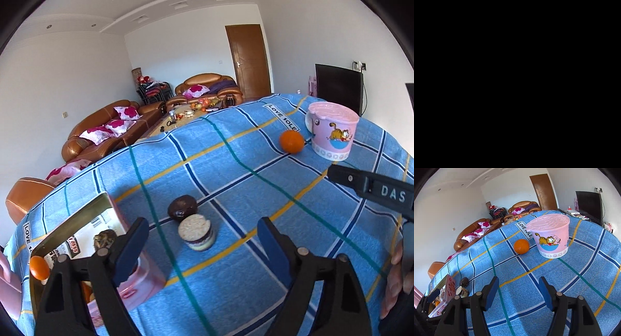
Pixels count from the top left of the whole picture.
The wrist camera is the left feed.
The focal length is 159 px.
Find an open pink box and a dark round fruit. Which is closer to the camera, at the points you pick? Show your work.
Open pink box: at (145, 279), depth ≈ 10.4 cm
Dark round fruit: at (183, 208), depth ≈ 18.0 cm
Depths: 10.4 < 18.0
Answer: open pink box
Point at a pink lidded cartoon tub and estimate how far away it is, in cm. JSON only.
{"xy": [332, 130], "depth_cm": 18.0}
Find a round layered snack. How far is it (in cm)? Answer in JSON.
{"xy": [198, 232], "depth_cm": 14.2}
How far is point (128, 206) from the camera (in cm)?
22.7
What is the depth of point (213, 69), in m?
3.220
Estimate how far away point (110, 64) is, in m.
2.436
